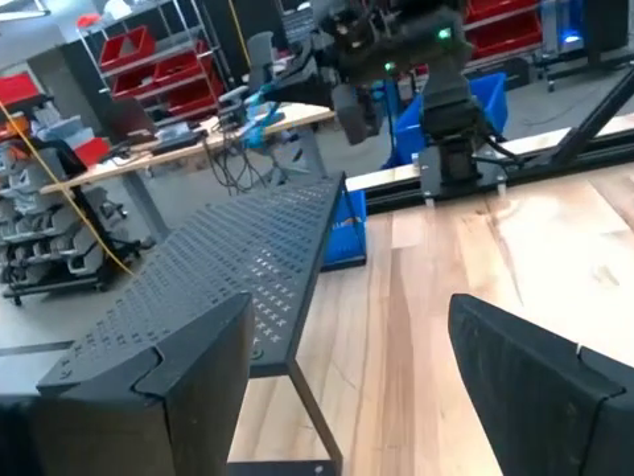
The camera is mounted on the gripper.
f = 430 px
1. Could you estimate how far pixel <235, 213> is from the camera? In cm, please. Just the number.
52.3
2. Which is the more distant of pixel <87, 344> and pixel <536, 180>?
pixel <536, 180>
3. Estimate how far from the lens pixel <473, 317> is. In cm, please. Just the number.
9.2
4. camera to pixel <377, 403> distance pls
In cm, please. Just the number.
38.9
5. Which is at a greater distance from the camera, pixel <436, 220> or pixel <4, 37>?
pixel <4, 37>
